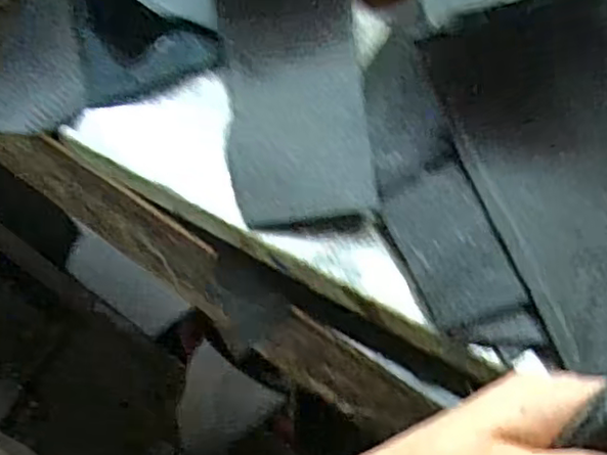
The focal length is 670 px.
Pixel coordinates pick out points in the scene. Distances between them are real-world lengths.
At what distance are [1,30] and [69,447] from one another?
89.8 cm

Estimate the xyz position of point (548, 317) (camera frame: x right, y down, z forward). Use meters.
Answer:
(0.118, 0.043, 0.318)

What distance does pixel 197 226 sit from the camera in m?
0.383

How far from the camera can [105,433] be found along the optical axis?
122.0 cm

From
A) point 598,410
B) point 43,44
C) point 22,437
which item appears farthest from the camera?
point 22,437

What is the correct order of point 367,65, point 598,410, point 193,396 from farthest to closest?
point 193,396 → point 367,65 → point 598,410

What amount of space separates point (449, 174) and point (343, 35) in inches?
5.18

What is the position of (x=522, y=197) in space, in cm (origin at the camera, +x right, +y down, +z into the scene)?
(11.6, -1.6, 35.3)

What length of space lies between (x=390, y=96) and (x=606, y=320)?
179 millimetres

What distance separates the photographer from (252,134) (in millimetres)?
403

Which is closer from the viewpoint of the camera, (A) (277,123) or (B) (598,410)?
(B) (598,410)

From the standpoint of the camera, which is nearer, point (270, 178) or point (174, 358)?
point (270, 178)

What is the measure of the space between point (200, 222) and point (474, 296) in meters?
0.157

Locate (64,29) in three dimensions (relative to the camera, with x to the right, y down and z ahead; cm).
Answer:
(-17.0, -14.2, 48.3)

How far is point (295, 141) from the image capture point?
397mm

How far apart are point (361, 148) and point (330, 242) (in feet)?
0.215

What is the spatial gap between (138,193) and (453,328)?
0.657 ft

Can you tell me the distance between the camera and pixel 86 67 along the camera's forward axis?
46.5 cm

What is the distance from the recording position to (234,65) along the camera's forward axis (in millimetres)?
440

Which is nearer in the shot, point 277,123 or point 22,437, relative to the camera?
point 277,123

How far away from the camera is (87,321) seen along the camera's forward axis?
1216 mm

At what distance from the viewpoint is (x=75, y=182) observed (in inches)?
17.98

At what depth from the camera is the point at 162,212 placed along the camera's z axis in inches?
15.62
